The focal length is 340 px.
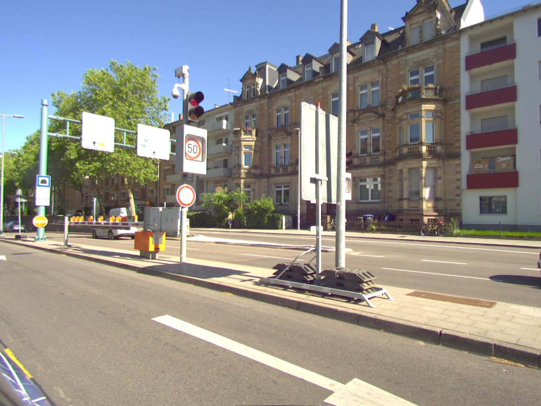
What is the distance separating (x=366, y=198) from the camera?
29231mm

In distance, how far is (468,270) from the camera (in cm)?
960

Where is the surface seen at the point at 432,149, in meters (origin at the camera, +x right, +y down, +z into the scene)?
(11.56, -3.74, 23.73)

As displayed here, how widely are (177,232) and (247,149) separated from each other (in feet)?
60.3

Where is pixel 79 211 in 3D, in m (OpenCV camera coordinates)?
(-39.21, 1.77, 70.25)

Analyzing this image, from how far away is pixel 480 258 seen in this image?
12.6 meters

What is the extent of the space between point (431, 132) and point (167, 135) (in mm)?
19152

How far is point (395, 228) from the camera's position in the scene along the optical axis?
81.3 feet

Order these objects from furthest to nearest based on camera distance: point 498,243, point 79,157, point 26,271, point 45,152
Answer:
point 45,152 → point 79,157 → point 498,243 → point 26,271

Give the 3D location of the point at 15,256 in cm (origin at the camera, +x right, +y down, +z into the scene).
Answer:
(-963, 197, 1298)

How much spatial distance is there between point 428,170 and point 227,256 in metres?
17.4

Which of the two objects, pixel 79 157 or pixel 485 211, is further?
pixel 79 157

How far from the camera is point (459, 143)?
77.6ft

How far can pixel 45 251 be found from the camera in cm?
1432

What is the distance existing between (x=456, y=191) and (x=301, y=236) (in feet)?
38.2

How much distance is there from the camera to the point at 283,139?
35.2 metres

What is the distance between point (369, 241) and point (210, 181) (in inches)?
1055

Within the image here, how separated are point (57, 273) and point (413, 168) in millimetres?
22600

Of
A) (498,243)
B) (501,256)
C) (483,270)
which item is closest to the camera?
(483,270)

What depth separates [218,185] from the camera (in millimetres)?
42343

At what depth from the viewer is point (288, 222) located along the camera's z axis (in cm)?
3129

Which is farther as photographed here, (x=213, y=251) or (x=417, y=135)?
(x=417, y=135)

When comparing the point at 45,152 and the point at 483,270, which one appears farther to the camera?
the point at 45,152
